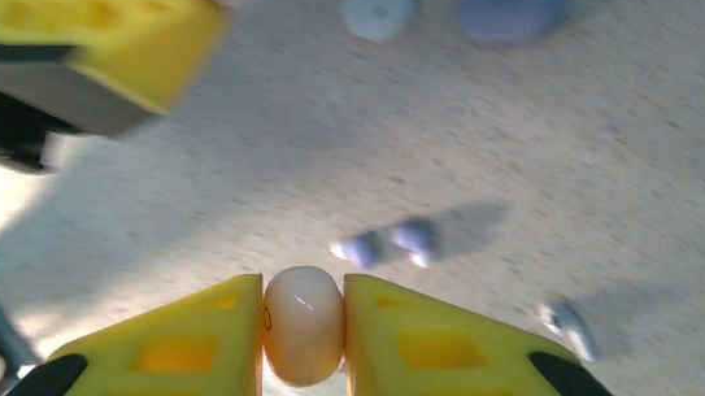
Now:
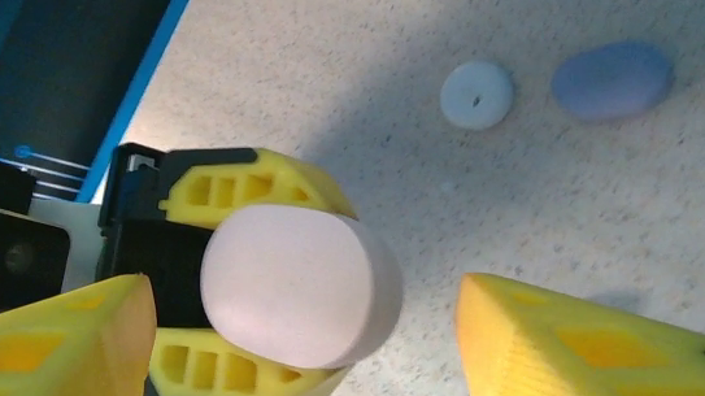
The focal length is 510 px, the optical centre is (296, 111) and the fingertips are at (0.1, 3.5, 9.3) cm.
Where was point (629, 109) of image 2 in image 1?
[519, 37]
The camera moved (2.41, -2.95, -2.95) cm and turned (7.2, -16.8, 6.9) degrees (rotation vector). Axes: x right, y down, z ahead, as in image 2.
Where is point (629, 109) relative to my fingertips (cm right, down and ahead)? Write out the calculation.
Same point in image 1: (519, 37)
Lens distortion: small
Corrected for the turn = (519, 37) rotated by (-7.2, 16.8, -6.9) degrees = (715, 53)
Disparity in x = 715 - 629 = 86 px
Pixels from centre = 715 - 296 = 419 px
Depth = (focal length * move right - pixels from centre * move ahead) / disparity = (510 * 2.41 - 419 * (-2.95)) / 86 = (1229.1 - (-1236.05)) / 86 = 2465.15 / 86 = 28.7 cm
Right of the camera: about 18.9 cm
Down from the camera: about -0.1 cm
Offset = (right, down, depth) - fingertips = (18.9, -0.1, 28.7) - (0.1, 3.5, 9.3) = (18.8, -3.6, 19.4) cm
Is that point where the fingertips would close? no
